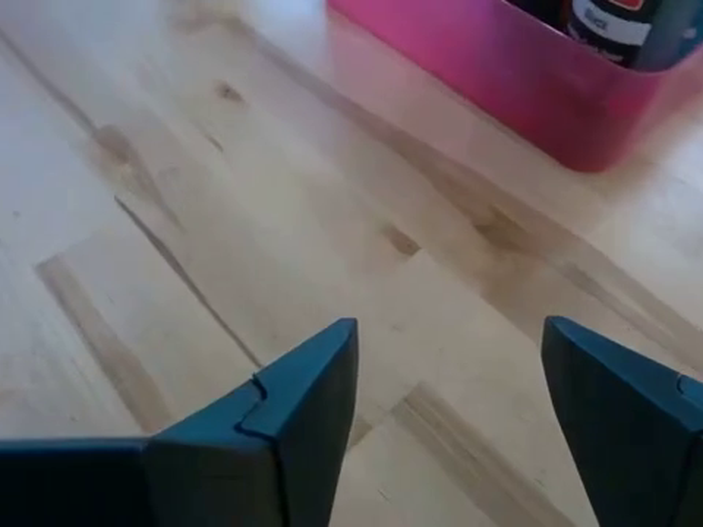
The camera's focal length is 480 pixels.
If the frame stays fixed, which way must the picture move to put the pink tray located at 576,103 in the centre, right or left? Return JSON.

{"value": "left"}

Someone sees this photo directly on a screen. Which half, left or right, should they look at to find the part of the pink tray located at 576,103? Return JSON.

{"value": "right"}

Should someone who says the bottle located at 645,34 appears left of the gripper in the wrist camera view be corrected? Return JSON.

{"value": "yes"}

